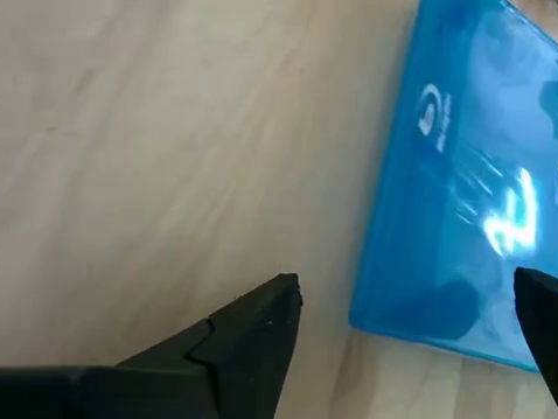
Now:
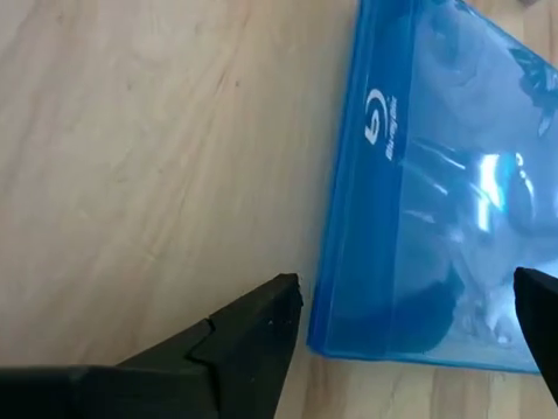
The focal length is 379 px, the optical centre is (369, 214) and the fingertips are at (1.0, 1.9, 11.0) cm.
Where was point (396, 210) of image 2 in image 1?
[442, 203]
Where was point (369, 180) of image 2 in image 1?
[417, 170]
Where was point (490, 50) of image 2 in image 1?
[542, 60]
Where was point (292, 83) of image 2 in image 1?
[349, 75]
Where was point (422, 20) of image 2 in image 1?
[479, 24]
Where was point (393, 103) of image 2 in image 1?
[448, 99]
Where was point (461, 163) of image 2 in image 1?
[499, 171]
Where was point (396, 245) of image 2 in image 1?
[439, 237]
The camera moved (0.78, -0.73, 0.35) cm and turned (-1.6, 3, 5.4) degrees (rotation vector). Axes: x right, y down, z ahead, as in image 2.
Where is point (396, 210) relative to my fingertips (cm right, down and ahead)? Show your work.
In image 1: (442, 203)
Lens distortion: small
Without the rotation = (442, 203) rotated by (1.6, -3, -5.4) degrees = (420, 187)
Shift in x = 420 - 396 = 24 px
Pixels from centre = 420 - 369 = 51 px
Depth = (focal length * move right - pixels from centre * move ahead) / shift = (379 * 0.78 - 51 * 0.35) / 24 = (295.62 - 17.85) / 24 = 277.77 / 24 = 11.6 cm
Right of the camera = (x - centre x) * depth / focal length = (396 - 369) * 11.6 / 379 = 0.8 cm
Down from the camera = (y - centre y) * depth / focal length = (210 - 214) * 11.6 / 379 = -0.1 cm
Offset = (right, down, depth) - fingertips = (0.8, -0.1, 11.6) - (1.0, 1.9, 11.0) = (-0.2, -2.0, 0.6) cm
Between the fingers? maybe
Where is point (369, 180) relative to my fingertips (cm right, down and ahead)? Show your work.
In image 1: (417, 170)
Lens distortion: small
Without the rotation = (417, 170) rotated by (1.6, -3, -5.4) degrees = (392, 156)
Shift in y = 156 - 180 = -24 px
Pixels from centre = 156 - 214 = -58 px
Depth = (focal length * move down - pixels from centre * move ahead) / shift = (379 * (-0.73) - (-58) * 0.35) / (-24) = (-276.67 - (-20.3)) / (-24) = -256.37 / (-24) = 10.7 cm
Right of the camera = (x - centre x) * depth / focal length = (369 - 369) * 10.7 / 379 = 0.0 cm
Down from the camera = (y - centre y) * depth / focal length = (180 - 214) * 10.7 / 379 = -1.0 cm
Offset = (right, down, depth) - fingertips = (0.0, -1.0, 10.7) - (1.0, 1.9, 11.0) = (-1.0, -2.9, -0.3) cm
Between the fingers? no
